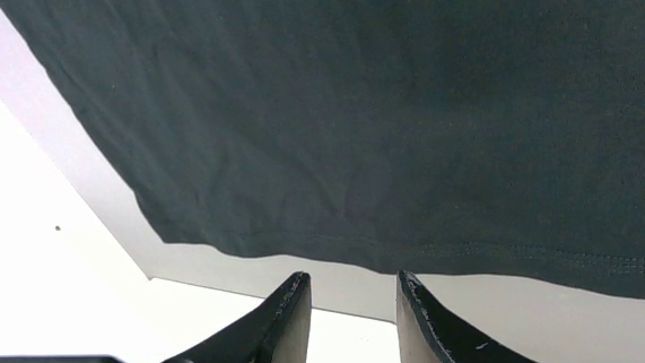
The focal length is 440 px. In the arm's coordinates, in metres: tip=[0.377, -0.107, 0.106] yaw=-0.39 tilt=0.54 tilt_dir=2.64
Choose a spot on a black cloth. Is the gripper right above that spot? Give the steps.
Black cloth: at (468, 113)
Where the gripper would land: (449, 152)
Offset right in the picture ≈ 0.004 m
Offset up in the picture ≈ 0.021 m
Picture right, in the arm's axes = (cos(yaw), sin(yaw)) = (cos(-0.39), sin(-0.39)) = (0.925, -0.380)
Picture up, in the arm's axes = (-sin(yaw), cos(yaw)) = (0.380, 0.925)
Move = offset right · picture right + offset up · picture up = 0.004 · (0.925, -0.380) + 0.021 · (0.380, 0.925) = (0.012, 0.018) m
Goal = tip + move = (0.377, -0.107) + (0.012, 0.018) = (0.389, -0.089) m
Distance to move = √(0.012² + 0.018²) = 0.022 m
Lined up (within 0.02 m)? 0.022 ≥ 0.02, so no
